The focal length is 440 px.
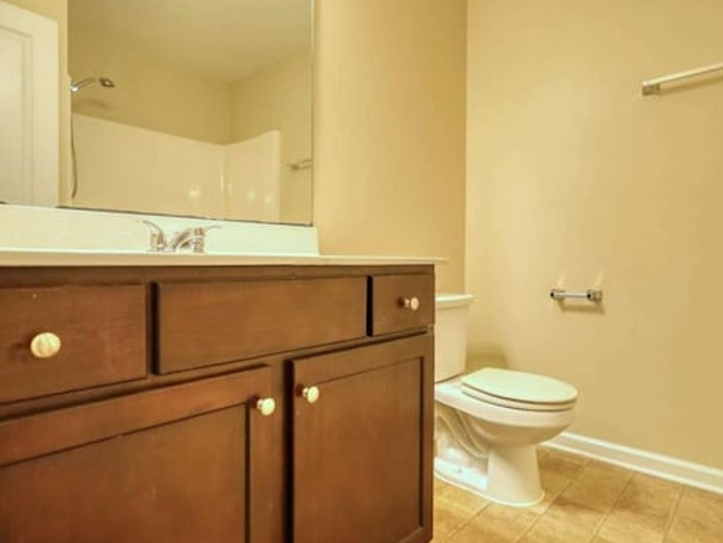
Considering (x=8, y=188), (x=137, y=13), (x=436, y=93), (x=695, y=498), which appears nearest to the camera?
(x=8, y=188)

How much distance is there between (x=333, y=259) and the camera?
92 cm

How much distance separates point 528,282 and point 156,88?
67.9 inches

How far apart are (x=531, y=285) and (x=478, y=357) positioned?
43 cm

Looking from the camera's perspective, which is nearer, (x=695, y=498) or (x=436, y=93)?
(x=695, y=498)

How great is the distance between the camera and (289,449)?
0.85 metres

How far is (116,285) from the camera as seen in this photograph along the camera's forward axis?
64 cm

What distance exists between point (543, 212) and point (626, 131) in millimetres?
461

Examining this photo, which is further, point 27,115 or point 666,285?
point 666,285

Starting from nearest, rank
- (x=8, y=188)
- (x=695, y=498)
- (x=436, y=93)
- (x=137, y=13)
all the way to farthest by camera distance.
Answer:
(x=8, y=188) → (x=137, y=13) → (x=695, y=498) → (x=436, y=93)

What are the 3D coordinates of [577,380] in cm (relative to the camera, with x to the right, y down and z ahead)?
(97, 49, 198)

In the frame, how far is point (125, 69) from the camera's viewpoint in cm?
118

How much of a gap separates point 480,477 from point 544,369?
638 mm

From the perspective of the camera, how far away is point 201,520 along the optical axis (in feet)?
2.37

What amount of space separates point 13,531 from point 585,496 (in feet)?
5.67

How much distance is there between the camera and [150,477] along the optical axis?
2.19 feet

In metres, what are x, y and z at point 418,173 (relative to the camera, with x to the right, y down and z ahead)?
(0.26, -0.45, 2.00)

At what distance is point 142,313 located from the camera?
661 mm

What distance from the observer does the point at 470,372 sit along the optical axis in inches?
73.7

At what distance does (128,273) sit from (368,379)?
56 centimetres

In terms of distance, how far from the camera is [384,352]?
1.05 m

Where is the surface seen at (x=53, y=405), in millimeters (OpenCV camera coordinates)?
(-407, 177, 583)

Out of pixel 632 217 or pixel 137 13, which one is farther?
pixel 632 217
